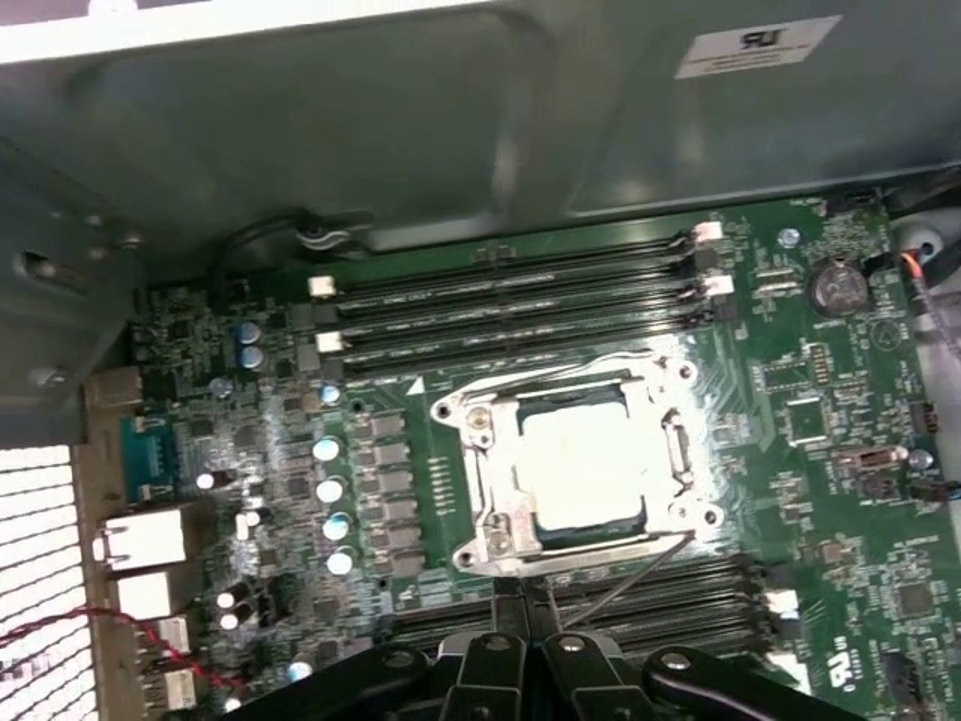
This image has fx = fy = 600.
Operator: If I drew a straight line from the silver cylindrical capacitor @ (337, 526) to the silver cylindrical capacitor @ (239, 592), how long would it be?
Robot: I get 1.6 inches.
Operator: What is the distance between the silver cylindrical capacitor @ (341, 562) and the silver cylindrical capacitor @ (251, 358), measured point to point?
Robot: Just about 3.2 inches.
